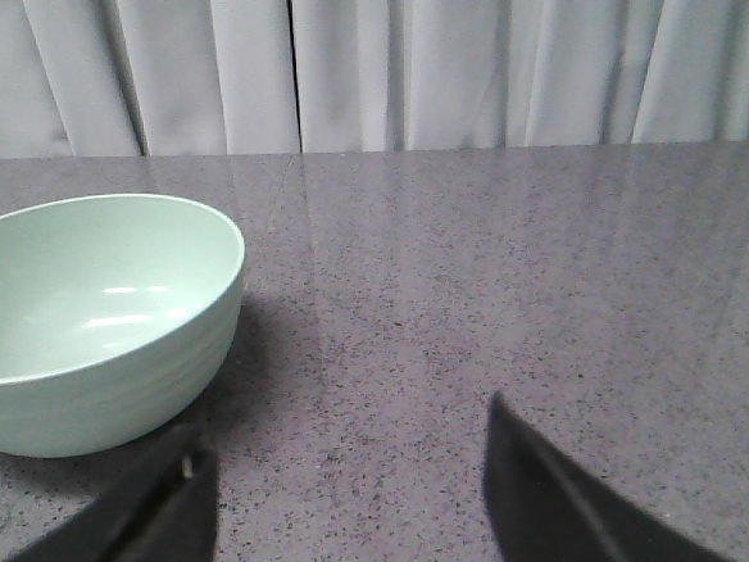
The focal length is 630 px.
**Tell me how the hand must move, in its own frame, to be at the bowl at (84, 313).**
0.181 meters to the left; 0.098 meters down; 0.312 meters forward

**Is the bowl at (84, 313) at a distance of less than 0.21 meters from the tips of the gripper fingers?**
No

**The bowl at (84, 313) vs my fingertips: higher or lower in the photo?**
Higher

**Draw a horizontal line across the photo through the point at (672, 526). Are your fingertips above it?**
Yes

